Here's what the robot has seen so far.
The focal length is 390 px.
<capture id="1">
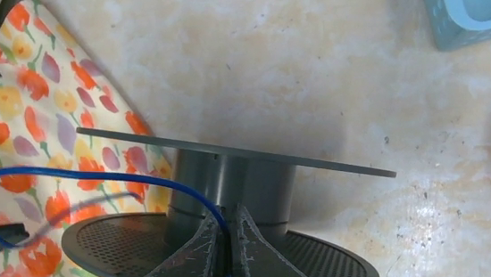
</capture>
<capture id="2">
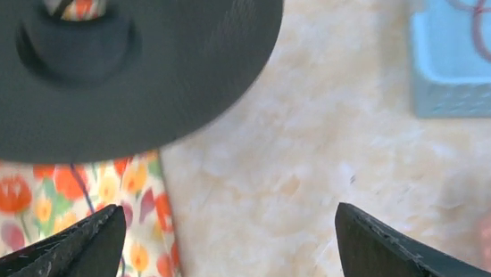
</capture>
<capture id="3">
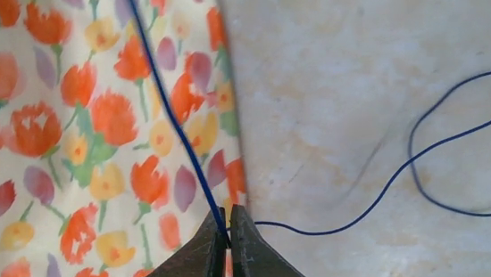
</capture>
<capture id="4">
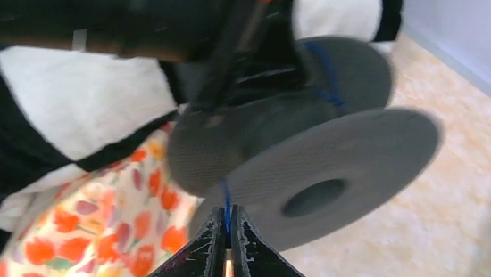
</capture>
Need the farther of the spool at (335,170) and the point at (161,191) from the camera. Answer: The point at (161,191) is the farther one.
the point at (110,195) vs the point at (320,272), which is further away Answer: It would be the point at (320,272).
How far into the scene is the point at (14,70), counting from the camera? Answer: 39.5 centimetres.
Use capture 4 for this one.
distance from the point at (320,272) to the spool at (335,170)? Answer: About 28.0 centimetres.
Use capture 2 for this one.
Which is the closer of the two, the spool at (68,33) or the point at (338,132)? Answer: The spool at (68,33) is closer.
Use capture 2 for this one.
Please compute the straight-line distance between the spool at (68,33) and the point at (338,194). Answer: Straight line: 26.6 centimetres.
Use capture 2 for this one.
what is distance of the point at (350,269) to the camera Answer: Somewhere near 13.0 centimetres.
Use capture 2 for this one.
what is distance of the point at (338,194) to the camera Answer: 35.7 centimetres, roughly.
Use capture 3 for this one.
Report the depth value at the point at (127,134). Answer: 29.6 centimetres, roughly.
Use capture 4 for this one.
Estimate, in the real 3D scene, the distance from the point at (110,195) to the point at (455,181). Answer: Close to 45.7 centimetres.
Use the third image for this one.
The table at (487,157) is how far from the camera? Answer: Roughly 25.8 centimetres.
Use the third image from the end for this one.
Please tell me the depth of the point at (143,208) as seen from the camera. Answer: The depth is 36.3 centimetres.
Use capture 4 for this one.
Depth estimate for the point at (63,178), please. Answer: I'd say 47.4 centimetres.
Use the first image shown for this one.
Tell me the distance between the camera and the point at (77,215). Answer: The depth is 37.4 centimetres.
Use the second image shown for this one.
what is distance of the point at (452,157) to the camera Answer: The depth is 35.2 centimetres.
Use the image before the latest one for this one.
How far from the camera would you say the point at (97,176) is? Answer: I'd estimate 29.1 centimetres.
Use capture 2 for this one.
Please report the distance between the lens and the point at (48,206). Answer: It's roughly 39.2 centimetres from the lens.
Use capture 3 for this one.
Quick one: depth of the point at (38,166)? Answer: The point at (38,166) sits about 28.8 centimetres away.
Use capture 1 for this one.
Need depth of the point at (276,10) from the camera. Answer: Looks like 36.2 centimetres.
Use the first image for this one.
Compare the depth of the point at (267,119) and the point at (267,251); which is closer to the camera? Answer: The point at (267,251), by the look of it.
